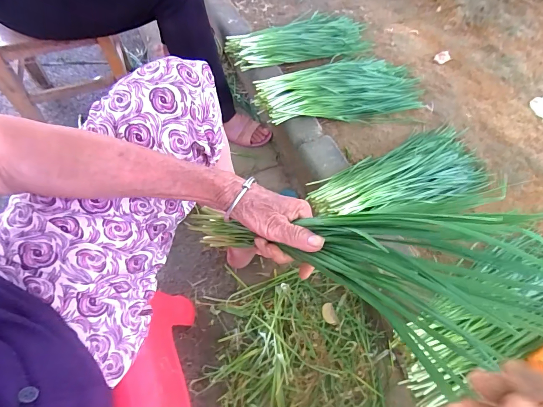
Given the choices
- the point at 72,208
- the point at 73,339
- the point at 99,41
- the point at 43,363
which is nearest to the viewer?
the point at 43,363

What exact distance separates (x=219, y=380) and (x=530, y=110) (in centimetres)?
105.3

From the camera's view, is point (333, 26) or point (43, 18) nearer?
point (43, 18)

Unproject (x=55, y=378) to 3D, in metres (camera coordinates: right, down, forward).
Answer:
(-0.174, 0.143, 0.284)

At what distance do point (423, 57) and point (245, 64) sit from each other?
560mm

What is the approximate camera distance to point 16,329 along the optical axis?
0.960 feet

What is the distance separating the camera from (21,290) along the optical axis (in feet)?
1.070

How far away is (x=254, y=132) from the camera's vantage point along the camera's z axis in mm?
953

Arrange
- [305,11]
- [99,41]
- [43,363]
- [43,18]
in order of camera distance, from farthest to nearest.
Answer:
[305,11] > [99,41] > [43,18] > [43,363]

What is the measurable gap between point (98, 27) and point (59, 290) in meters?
0.650

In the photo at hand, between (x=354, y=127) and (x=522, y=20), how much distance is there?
0.759m

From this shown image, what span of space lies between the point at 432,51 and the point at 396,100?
0.290 meters

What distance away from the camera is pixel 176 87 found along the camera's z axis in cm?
39.3

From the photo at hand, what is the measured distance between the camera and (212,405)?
629 mm

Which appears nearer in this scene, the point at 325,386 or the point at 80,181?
the point at 80,181

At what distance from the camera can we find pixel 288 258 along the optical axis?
36.2 centimetres

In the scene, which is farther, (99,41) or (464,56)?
(464,56)

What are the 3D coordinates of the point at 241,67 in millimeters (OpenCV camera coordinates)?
(-78, -384, 920)

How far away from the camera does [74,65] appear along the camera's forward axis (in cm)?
116.5

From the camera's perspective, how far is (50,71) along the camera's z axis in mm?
1146

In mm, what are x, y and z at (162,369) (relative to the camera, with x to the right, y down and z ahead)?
(-129, 202, 408)

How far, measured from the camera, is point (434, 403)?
461mm

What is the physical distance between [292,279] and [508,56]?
0.985m
